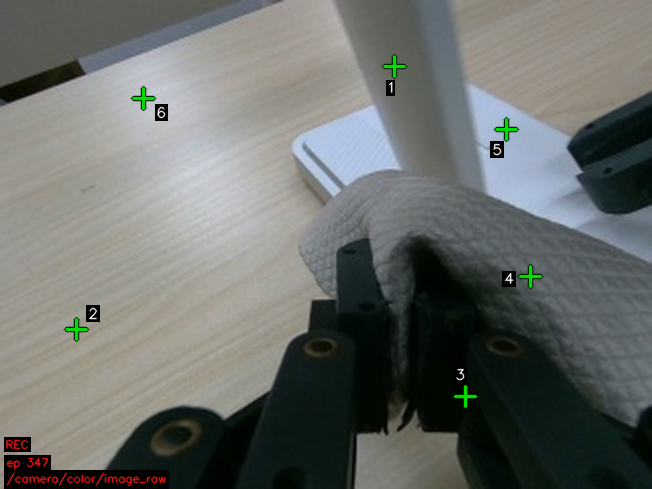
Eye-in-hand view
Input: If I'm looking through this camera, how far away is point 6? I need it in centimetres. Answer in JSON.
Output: {"estimate_cm": 37.6}
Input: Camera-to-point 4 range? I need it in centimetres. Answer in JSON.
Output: {"estimate_cm": 7.9}
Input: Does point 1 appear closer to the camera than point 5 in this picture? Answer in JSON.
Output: {"estimate": true}
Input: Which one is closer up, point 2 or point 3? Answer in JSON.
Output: {"estimate": "point 3"}
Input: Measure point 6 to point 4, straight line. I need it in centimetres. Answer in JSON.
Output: {"estimate_cm": 37.4}
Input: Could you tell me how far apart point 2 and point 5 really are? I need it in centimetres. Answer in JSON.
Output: {"estimate_cm": 23.8}
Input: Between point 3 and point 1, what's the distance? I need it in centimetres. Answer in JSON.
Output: {"estimate_cm": 7.5}
